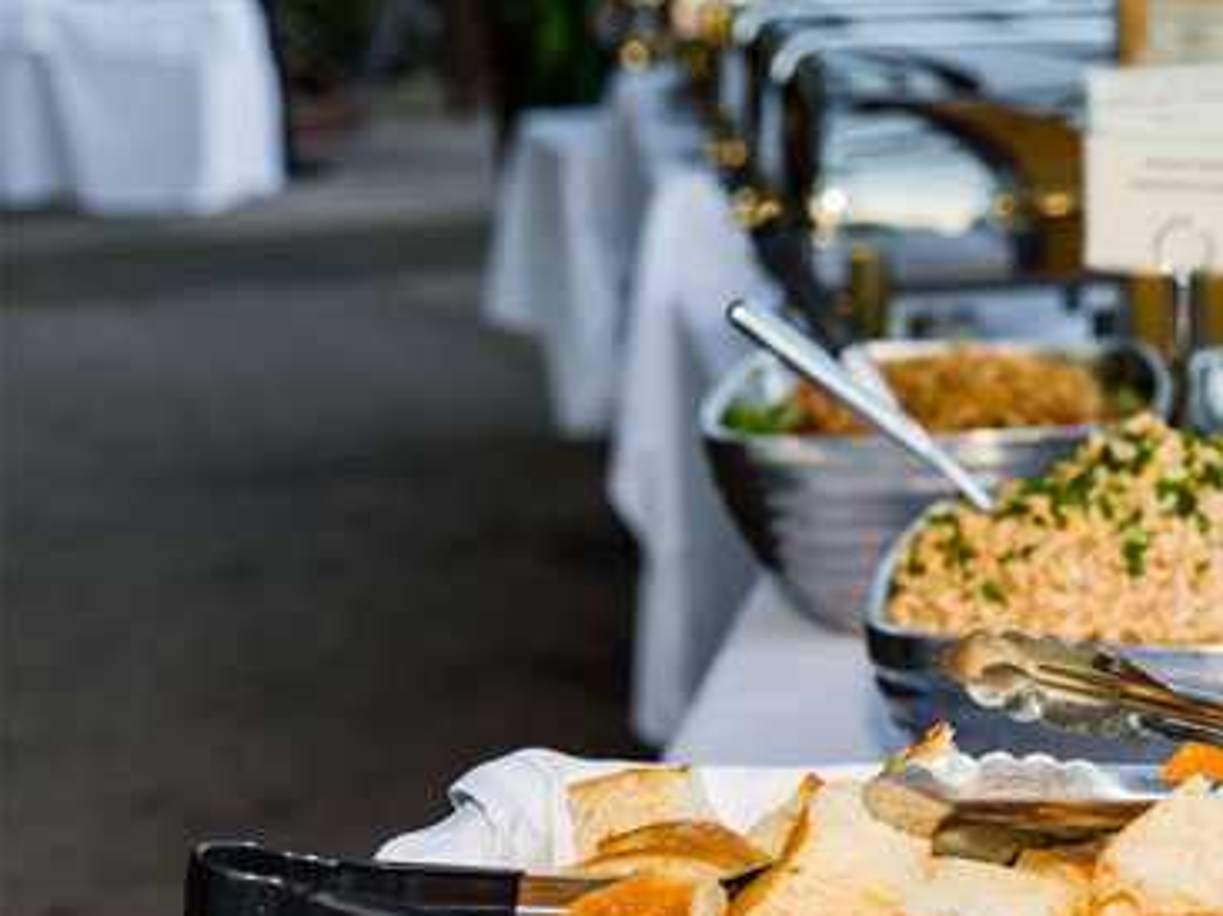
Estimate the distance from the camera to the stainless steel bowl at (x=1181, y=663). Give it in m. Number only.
1.31
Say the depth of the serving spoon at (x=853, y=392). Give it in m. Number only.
1.49
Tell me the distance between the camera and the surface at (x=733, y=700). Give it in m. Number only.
1.57
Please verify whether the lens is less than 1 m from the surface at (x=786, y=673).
no
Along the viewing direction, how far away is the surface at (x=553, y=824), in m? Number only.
1.15
